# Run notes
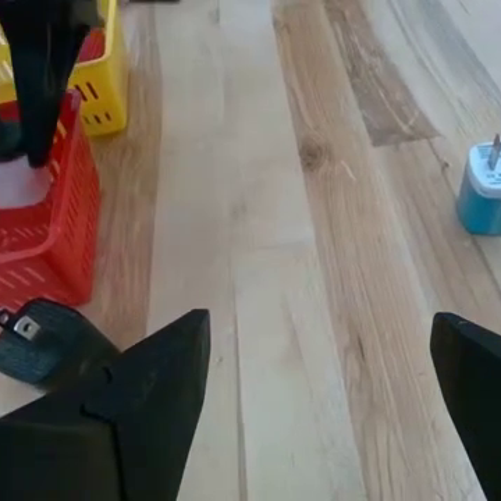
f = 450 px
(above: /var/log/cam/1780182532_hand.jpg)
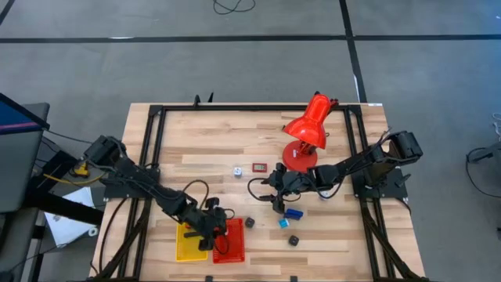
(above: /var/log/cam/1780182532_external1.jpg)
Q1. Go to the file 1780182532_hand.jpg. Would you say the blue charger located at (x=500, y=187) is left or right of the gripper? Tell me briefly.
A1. Right, that's it.

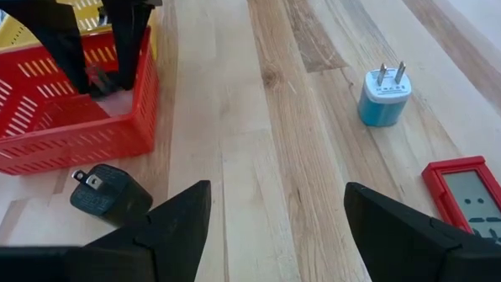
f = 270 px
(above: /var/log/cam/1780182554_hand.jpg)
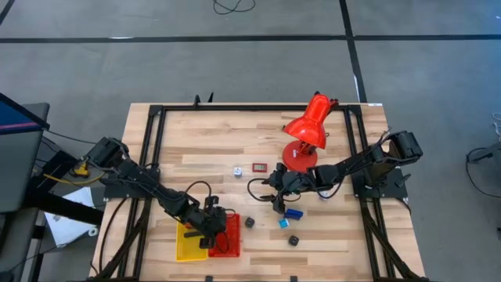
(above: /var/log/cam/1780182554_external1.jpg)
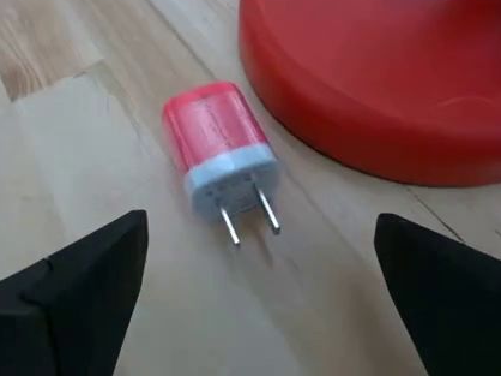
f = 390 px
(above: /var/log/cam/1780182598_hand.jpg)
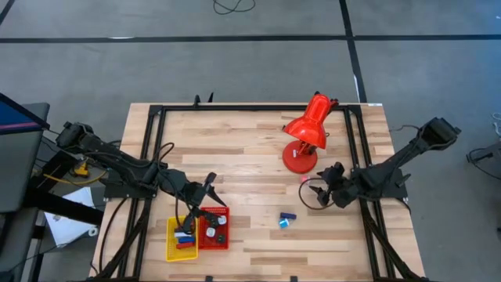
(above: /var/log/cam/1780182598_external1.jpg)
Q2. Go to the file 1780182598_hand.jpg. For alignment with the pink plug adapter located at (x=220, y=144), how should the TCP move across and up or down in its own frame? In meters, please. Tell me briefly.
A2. 0.013 meters left and 0.020 meters up should do it.

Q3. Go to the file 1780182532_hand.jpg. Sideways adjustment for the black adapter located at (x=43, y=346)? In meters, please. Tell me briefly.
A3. 0.102 meters left or so.

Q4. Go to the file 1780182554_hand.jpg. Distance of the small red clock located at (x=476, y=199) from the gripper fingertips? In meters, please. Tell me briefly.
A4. About 0.139 meters.

